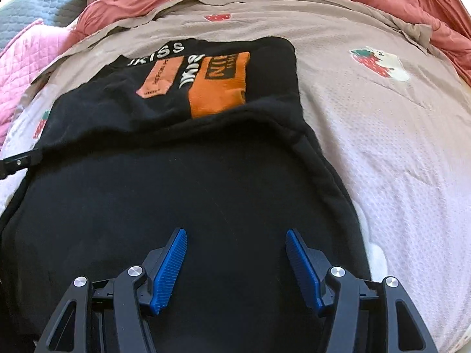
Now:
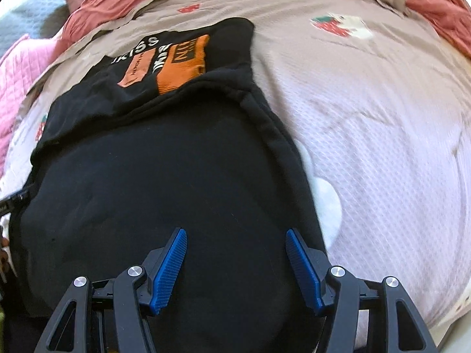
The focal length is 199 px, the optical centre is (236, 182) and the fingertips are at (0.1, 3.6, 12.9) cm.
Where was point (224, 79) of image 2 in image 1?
[275, 114]
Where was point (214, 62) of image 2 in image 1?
[255, 87]
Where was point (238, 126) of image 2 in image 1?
[287, 171]
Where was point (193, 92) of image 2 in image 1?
[237, 124]
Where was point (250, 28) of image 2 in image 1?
[292, 51]
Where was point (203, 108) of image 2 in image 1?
[247, 145]
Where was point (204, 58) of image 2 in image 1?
[245, 80]
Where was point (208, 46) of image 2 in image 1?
[249, 66]
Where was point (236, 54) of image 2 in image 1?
[283, 82]
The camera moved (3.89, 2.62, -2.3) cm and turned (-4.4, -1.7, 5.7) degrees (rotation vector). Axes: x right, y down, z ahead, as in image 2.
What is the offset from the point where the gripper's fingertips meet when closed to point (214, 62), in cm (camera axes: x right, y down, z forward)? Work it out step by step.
Same point in image 1: (255, 87)
Lens distortion: too large to triangulate
Depth ≈ 18.2 cm
Right of the camera ≈ -2.4 cm
Down from the camera ≈ -12.8 cm
From the fingertips = (right, down, depth) - fingertips = (-2.4, -12.8, 18.2) - (0.1, 3.6, 12.9) = (-2.5, -16.4, 5.3) cm
Would closing now pinch that exact spot? no
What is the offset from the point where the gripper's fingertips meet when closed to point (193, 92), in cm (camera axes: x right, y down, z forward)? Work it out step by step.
Same point in image 1: (237, 124)
Lens distortion: too large to triangulate
Depth ≈ 16.5 cm
Right of the camera ≈ -3.9 cm
Down from the camera ≈ -8.2 cm
From the fingertips = (right, down, depth) - fingertips = (-3.9, -8.2, 16.5) - (0.1, 3.6, 12.9) = (-4.0, -11.8, 3.6) cm
Would closing now pinch that exact spot? no
